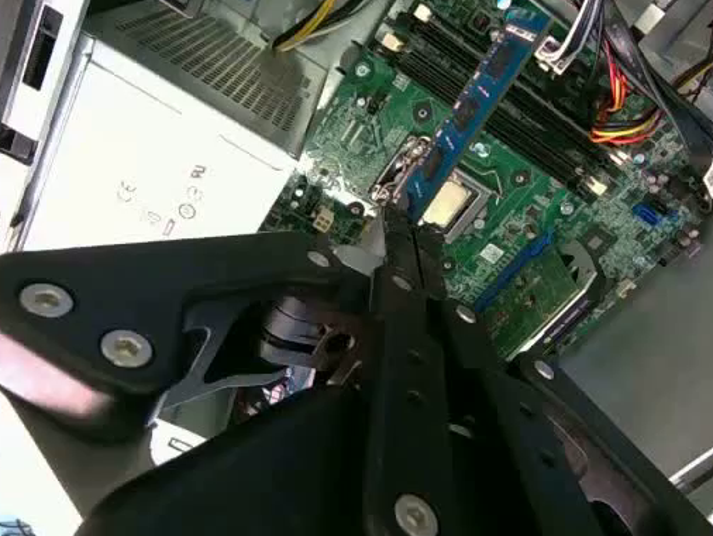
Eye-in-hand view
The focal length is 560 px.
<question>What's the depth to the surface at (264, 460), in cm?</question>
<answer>7.0cm</answer>
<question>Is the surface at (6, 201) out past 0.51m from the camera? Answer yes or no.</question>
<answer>no</answer>
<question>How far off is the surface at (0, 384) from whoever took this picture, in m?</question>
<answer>0.070m</answer>
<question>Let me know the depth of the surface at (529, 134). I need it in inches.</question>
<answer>13.1in</answer>
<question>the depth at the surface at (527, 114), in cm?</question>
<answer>32.7cm</answer>
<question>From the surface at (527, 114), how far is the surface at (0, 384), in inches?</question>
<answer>12.3in</answer>
